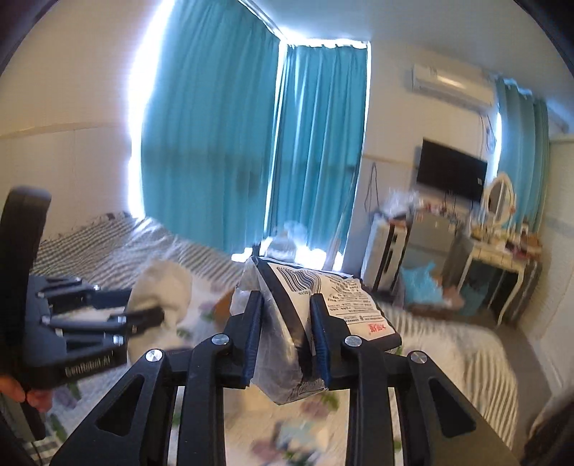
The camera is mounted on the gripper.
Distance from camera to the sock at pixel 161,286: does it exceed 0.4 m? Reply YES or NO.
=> NO.
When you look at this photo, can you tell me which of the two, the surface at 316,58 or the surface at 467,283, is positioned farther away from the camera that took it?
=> I'd go with the surface at 316,58.
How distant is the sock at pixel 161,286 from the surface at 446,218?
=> It comes to 1.88 m.
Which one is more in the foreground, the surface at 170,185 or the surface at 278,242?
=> The surface at 170,185 is the nearer one.
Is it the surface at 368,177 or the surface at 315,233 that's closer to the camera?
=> The surface at 368,177 is closer.
